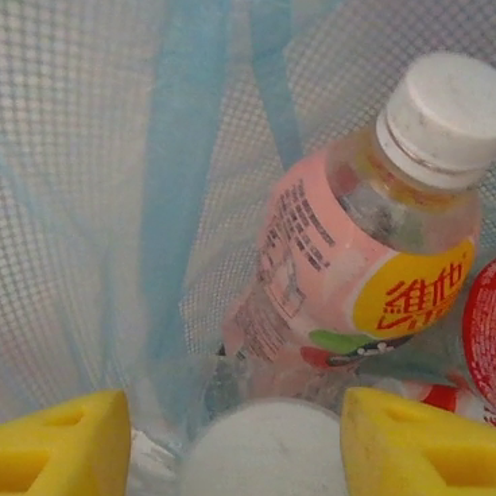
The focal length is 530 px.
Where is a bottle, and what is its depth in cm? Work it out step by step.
Position in the image: (368, 239)
Edges: (281, 180), (473, 252)
Apparent span = √((473 - 281)² + (252 - 180)²) = 205 px
True span ≈ 6.1 cm
Distance = focal length × true span / apparent span = 530 × 6.1 / 205 = 15.8 cm
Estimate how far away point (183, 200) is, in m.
0.164
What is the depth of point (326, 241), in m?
0.154
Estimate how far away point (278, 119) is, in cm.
15.2
